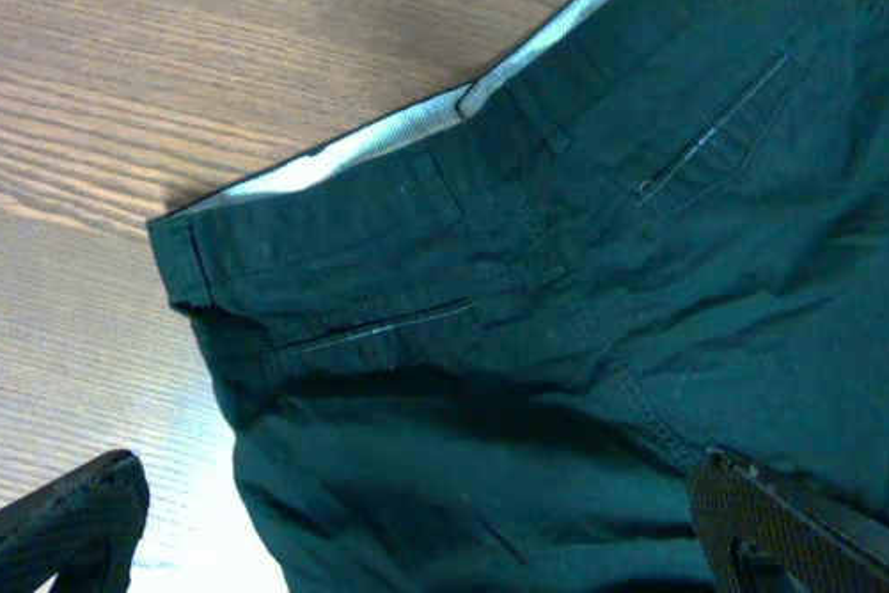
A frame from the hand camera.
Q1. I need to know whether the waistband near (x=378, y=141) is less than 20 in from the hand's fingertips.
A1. Yes

